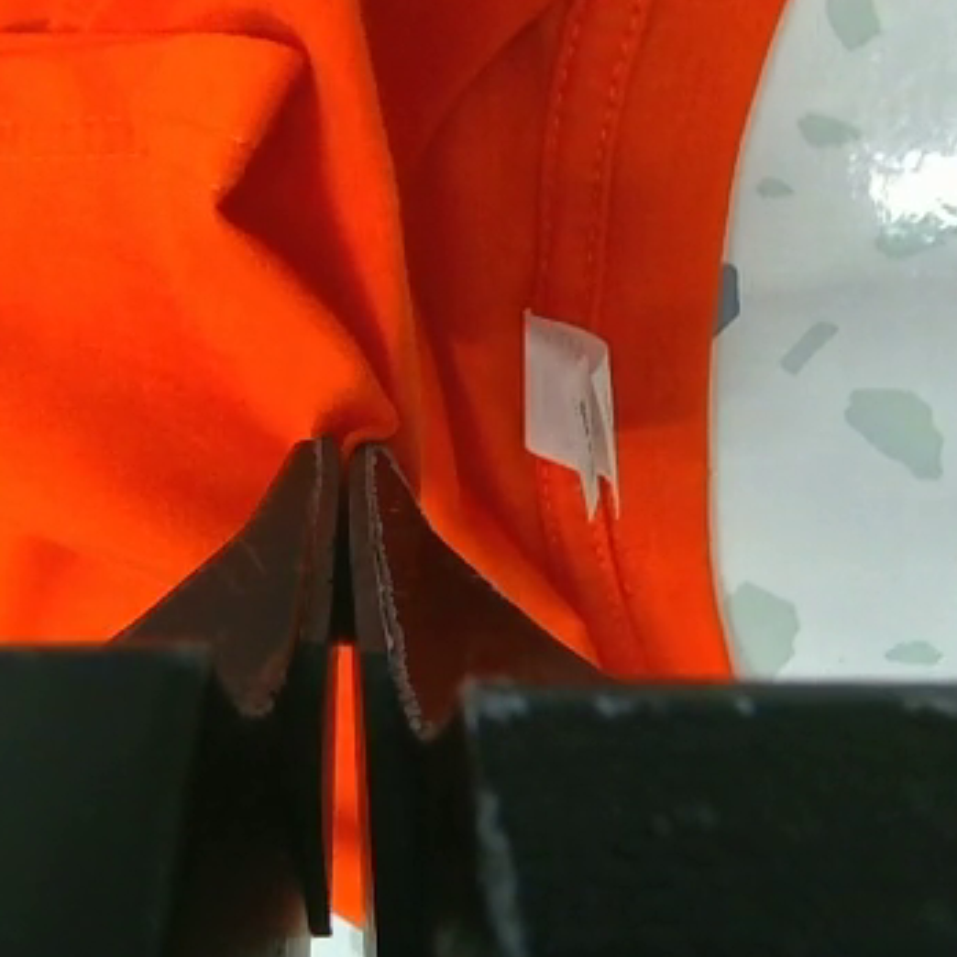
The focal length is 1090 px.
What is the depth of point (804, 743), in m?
0.032
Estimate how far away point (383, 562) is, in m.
0.099
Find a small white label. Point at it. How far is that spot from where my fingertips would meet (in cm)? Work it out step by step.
Where the fingertips would meet: at (344, 469), depth: about 14.9 cm
Small white label: at (567, 430), depth: about 18.6 cm
Ahead = object depth - fingertip depth = 18.6 - 14.9 = 3.7 cm
Right of the fingertips: about 3.8 cm
Down from the fingertips: about -0.2 cm
Total distance = sqrt(ahead^2 + right^2 + down^2) = sqrt(3.7^2 + 3.8^2 + (-0.2)^2) = 5.3 cm
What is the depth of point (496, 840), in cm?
3.1
